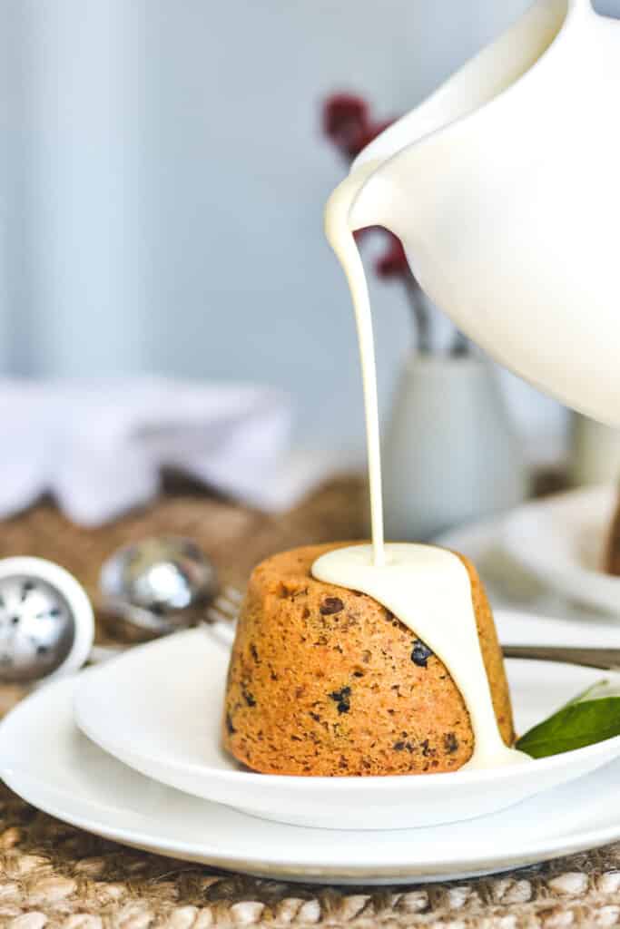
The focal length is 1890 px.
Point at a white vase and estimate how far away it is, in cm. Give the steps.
Location: (448, 449)
Edge pixels: (435, 534), (459, 357)
Span in pixels = √((459 − 435)² + (534 − 357)²) = 179 px
Actual span ≈ 8.0 cm
Distance = focal length × actual span / span in pixels = 1890 × 8.0 / 179 = 84.5 cm
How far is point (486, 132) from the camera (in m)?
0.474
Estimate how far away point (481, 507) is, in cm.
84.9
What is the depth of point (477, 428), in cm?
85.5
